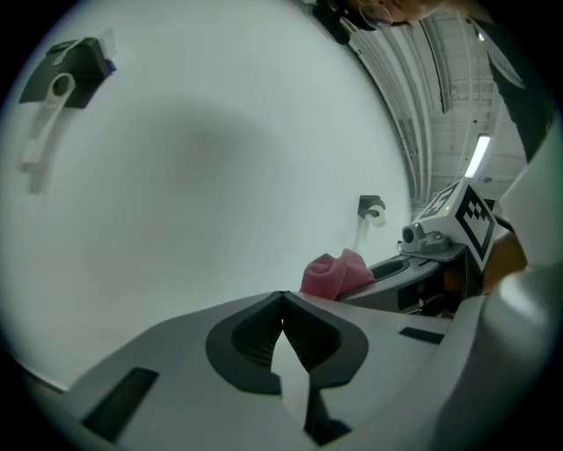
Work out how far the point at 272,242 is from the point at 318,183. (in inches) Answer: Around 9.5 in
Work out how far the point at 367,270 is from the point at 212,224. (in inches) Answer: Around 10.2 in
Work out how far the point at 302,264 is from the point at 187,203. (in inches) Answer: Around 13.6 in
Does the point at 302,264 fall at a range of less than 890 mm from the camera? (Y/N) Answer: Y
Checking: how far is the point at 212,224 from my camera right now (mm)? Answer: Around 247 mm
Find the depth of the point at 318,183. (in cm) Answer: Around 41.1 cm
